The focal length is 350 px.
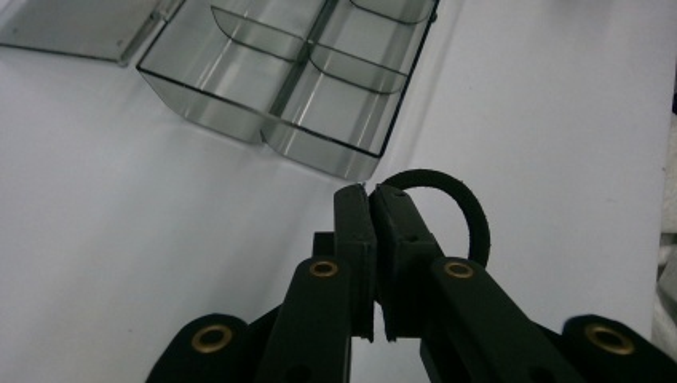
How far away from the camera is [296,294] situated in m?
0.064

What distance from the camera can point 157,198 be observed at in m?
0.191

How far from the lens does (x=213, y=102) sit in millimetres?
165

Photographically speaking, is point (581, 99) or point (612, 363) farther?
point (581, 99)

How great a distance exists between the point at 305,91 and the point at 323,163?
0.055 m

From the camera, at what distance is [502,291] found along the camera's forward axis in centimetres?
6.5

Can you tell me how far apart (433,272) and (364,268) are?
1.6cm

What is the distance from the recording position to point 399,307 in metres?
0.080

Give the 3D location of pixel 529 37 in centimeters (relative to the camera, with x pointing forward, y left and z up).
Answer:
(24.1, -13.4, 10.8)

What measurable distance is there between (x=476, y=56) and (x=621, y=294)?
168 mm

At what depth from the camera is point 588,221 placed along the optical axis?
0.671ft

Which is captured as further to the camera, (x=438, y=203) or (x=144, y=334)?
(x=438, y=203)

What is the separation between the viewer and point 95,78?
0.683 feet

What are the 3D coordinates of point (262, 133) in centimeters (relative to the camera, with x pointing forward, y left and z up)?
(17.8, 3.9, 3.0)

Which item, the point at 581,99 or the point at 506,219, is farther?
the point at 581,99

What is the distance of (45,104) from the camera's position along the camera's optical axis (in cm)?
20.2

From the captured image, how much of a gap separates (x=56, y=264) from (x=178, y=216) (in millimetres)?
64
